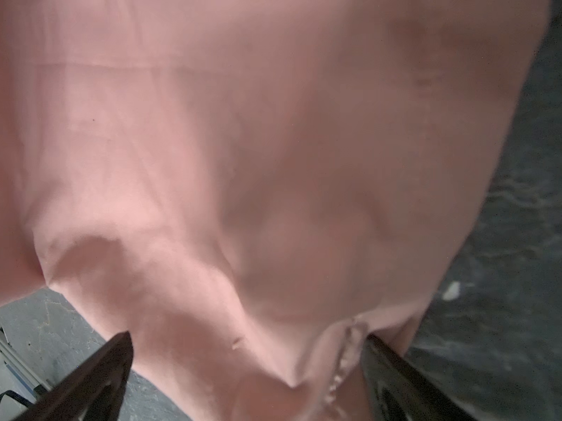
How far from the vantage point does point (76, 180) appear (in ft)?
0.42

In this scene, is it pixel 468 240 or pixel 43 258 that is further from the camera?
pixel 43 258

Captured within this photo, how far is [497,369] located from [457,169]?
2.50 inches

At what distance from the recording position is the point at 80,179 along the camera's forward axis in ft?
0.42

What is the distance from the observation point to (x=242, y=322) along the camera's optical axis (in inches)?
4.60

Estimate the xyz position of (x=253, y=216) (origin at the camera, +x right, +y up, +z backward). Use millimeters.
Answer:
(-13, -2, -99)

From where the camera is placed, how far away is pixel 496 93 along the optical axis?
0.07 m

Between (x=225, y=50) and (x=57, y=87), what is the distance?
0.364 feet

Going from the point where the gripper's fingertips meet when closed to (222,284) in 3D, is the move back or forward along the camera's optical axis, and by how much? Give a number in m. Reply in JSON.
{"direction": "forward", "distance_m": 0.023}

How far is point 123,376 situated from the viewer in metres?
0.08

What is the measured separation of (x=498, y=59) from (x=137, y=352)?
7.87 inches

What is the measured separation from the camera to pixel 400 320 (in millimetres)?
93

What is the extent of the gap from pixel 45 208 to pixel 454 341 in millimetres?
236

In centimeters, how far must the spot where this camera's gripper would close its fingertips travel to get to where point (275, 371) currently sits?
3.2

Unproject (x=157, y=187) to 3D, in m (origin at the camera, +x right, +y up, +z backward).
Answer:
(-0.061, 0.011, -0.109)

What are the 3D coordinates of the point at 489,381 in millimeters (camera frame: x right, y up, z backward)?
(69, -54, -90)

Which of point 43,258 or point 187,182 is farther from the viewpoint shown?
point 43,258

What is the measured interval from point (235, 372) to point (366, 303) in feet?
0.27

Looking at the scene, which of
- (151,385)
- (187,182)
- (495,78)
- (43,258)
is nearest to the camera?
(495,78)

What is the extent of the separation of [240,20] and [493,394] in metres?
0.15

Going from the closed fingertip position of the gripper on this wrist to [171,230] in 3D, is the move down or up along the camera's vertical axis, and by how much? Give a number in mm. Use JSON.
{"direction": "up", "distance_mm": 41}

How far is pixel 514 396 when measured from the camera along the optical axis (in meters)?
0.09

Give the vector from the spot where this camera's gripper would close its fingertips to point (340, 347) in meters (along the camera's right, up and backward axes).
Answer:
(0.037, -0.001, -0.006)

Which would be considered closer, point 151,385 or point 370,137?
point 370,137

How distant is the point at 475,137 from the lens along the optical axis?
0.07 metres

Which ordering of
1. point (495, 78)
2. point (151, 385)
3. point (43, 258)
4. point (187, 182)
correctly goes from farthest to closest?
point (151, 385) → point (43, 258) → point (187, 182) → point (495, 78)

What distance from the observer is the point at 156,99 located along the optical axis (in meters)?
0.10
